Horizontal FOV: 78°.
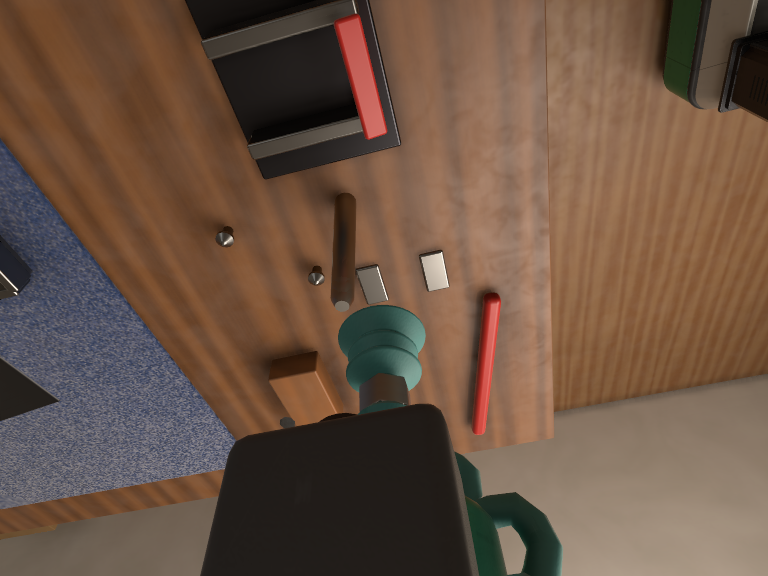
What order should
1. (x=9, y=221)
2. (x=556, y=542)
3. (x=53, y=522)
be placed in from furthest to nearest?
(x=53, y=522)
(x=9, y=221)
(x=556, y=542)

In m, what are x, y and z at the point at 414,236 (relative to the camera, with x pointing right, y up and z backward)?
(0.036, 0.061, -0.559)

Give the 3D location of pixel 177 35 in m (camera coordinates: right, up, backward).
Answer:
(-0.182, 0.222, -0.415)

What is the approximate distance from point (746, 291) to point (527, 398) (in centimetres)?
137.5

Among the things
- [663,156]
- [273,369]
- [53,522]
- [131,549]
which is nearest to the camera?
[273,369]

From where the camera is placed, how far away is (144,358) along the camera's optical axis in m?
0.658

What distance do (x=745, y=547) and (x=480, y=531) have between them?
79.12 inches

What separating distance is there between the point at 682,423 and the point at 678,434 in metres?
0.057

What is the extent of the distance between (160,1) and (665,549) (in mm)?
1968

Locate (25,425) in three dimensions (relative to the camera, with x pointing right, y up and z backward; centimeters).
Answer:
(-56.1, -21.5, -73.8)

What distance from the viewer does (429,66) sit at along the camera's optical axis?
1.447 feet

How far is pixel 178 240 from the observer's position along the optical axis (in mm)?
547

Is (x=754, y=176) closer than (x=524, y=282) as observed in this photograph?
No

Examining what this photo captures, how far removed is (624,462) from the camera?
71.45 inches

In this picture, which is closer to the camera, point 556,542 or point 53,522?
point 556,542

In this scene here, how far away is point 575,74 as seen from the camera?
1167 millimetres

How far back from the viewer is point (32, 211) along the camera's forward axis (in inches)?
20.02

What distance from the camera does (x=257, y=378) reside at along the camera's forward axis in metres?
0.704

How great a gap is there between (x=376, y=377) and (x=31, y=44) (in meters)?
0.489

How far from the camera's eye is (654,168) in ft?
4.390

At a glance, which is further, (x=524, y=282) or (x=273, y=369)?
(x=273, y=369)

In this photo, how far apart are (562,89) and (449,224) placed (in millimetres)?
853

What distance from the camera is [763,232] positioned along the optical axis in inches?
58.92
